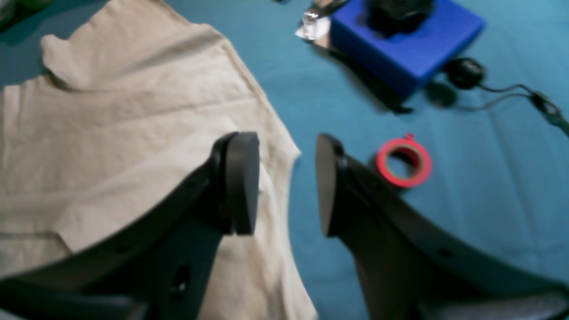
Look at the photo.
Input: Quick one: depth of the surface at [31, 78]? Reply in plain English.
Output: It's roughly 28.3 cm from the lens.
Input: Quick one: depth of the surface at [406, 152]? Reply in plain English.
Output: It's roughly 23.7 cm from the lens.
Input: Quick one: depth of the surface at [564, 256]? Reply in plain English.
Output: It's roughly 21.6 cm from the lens.
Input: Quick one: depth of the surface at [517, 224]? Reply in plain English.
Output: It's roughly 22.4 cm from the lens.
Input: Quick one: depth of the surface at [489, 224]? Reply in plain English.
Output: It's roughly 22.5 cm from the lens.
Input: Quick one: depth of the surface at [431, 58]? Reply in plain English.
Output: It's roughly 23.2 cm from the lens.
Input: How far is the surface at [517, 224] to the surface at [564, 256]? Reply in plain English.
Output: Around 4.8 cm, point to point.
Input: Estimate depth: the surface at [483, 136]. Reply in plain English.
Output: The surface at [483, 136] sits about 24.8 cm away.
